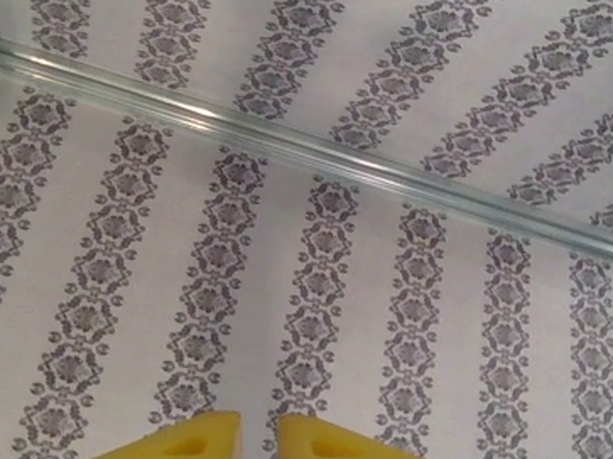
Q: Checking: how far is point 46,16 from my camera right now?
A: Approx. 30.1 in.
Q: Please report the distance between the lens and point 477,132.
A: Approx. 33.4 in.
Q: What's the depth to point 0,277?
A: Approx. 29.3 in.
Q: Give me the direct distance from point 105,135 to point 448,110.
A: Approx. 17.2 in.
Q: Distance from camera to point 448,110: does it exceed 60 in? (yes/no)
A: No.
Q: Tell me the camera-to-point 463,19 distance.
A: Approx. 26.8 in.
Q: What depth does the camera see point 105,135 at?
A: Approx. 33.4 in.
